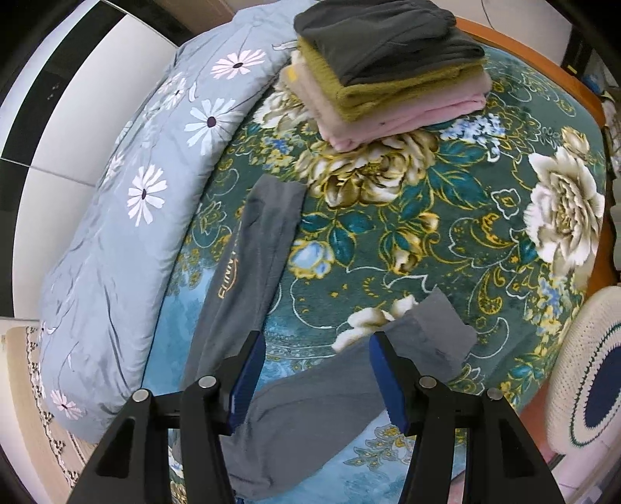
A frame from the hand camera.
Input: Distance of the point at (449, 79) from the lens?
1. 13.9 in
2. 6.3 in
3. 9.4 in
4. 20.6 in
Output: 3
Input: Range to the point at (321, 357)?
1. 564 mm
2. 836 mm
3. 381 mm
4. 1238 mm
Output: 3
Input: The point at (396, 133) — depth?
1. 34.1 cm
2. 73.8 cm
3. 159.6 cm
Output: 1
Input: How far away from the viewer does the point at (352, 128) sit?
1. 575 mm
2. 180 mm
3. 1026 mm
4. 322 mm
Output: 4
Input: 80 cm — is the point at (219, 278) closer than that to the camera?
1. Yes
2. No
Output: 1
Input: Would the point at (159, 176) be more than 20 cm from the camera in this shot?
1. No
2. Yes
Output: 2
